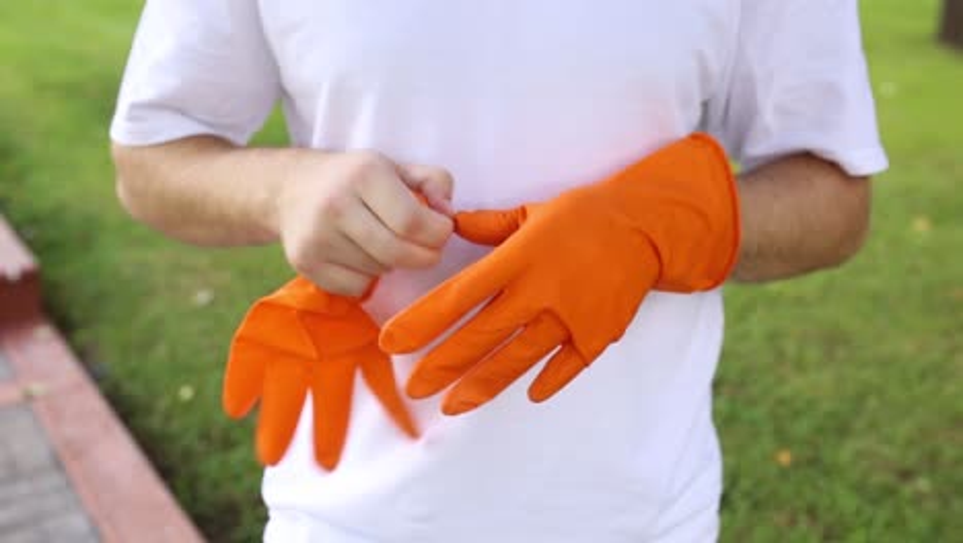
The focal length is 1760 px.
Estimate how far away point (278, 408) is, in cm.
116.8
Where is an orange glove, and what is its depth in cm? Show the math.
Location: (571, 274)
Opposite edges: (410, 381), (731, 179)
Span in pixels = sqrt((731 - 410)^2 + (381 - 179)^2) = 379 px
Actual span: about 23.0 cm
Distance from the camera = focal length * actual span / span in pixels = 1760 * 23.0 / 379 = 106.8 cm
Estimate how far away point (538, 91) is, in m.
1.08
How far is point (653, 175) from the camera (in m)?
1.09
